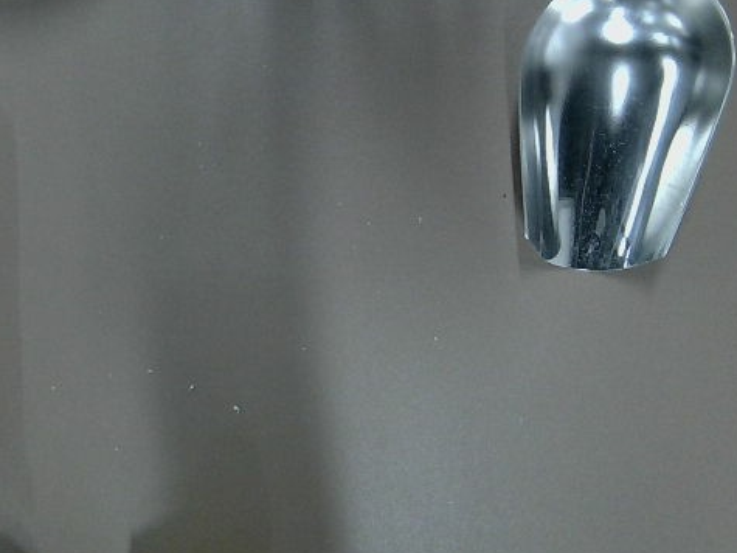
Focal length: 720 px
Question: What's the distance to the spot at pixel column 151, row 230 from the camera position?
[1] 383 millimetres
[2] 235 millimetres
[3] 89 millimetres
[4] 145 millimetres
Answer: [1]

Question: Give the depth of the spot at pixel column 509, row 367 relative to the camera.
[1] 381 millimetres
[2] 546 millimetres
Answer: [1]

Question: Estimate, in the real 3D scene, the distance from the spot at pixel column 612, row 309 to the spot at pixel column 509, row 367.
[1] 87 millimetres
[2] 60 millimetres
Answer: [2]

